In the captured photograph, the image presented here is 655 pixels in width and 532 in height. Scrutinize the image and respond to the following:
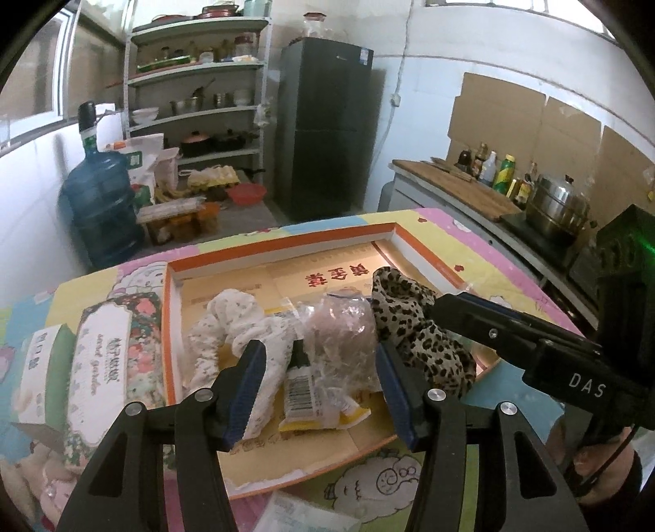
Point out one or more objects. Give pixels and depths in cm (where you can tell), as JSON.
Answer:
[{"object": "blue water jug", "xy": [98, 209]}, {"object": "pot", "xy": [557, 205]}, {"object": "orange-rimmed cardboard tray", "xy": [287, 246], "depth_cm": 28.7}, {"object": "white floral cloth", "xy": [229, 323], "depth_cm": 17.6}, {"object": "leopard-print cloth", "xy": [414, 327], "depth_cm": 16.0}, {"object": "plastic packet", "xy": [303, 516]}]

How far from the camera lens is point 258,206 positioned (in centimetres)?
103.7

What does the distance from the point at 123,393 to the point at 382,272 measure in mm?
194

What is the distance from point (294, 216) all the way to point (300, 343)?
1913 millimetres

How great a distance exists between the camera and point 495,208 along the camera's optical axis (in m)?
0.79

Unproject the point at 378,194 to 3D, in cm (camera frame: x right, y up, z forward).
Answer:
(48.1, 73.5, 205.5)

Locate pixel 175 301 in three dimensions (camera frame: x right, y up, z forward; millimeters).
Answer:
(-147, -22, 221)

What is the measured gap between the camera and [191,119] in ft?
4.75

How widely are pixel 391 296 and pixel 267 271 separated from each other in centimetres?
15.1

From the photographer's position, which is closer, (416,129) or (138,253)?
(138,253)

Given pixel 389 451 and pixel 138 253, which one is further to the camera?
pixel 138 253

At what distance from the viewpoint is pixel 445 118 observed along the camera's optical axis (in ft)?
4.02

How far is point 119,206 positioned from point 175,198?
1.437 feet

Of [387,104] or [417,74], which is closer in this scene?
[417,74]

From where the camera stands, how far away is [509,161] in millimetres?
918

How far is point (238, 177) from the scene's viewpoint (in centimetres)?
129.7

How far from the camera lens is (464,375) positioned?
0.15m

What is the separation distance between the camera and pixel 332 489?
0.12m
